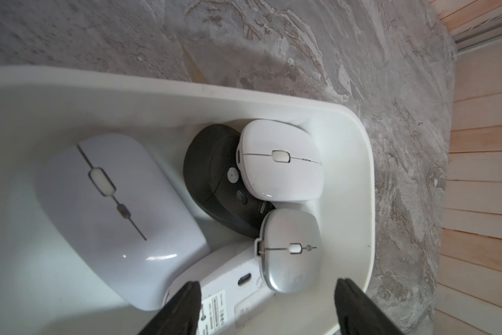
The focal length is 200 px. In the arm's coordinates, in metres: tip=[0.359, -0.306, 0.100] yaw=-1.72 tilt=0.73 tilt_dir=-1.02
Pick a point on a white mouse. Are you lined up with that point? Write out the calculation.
White mouse: pixel (278, 155)
Where the gripper would land if lowered straight down: (220, 245)
Gap right in the picture ≈ 0.033 m
Gap up in the picture ≈ 0.063 m
Picture right, in the arm's axes = (cos(yaw), sin(yaw)) = (cos(-1.72), sin(-1.72)) = (-0.149, -0.989)
Picture up, in the arm's axes = (-sin(yaw), cos(yaw)) = (0.989, -0.149)
Move = gap right × picture right + gap up × picture up = 0.033 × (-0.149, -0.989) + 0.063 × (0.989, -0.149) = (0.057, -0.042) m
New position = tip + move = (0.359, -0.306) + (0.057, -0.042) = (0.416, -0.348) m
Length of the move = √(0.057² + (-0.042)²) = 0.071 m
Lined up (within 0.02 m)? 0.071 ≥ 0.02, so no
